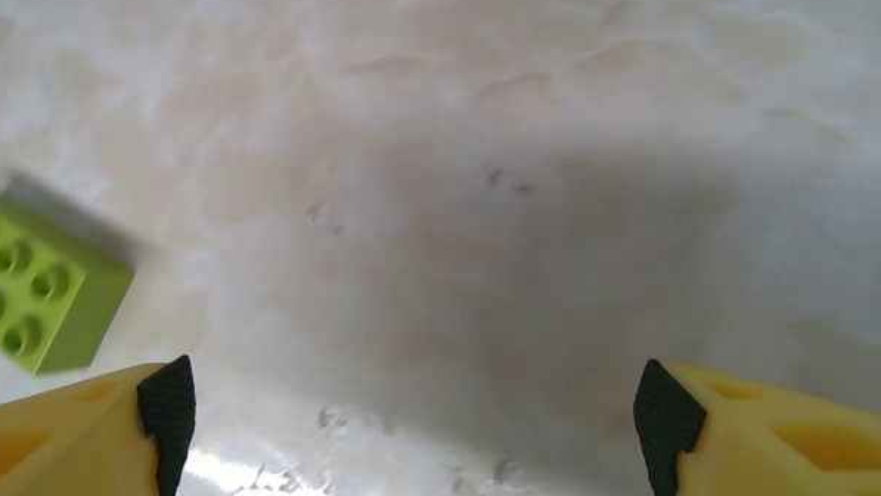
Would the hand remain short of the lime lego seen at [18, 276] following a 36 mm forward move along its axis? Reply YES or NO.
YES
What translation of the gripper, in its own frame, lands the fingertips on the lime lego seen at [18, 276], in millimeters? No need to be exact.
left 111; down 25; forward 66
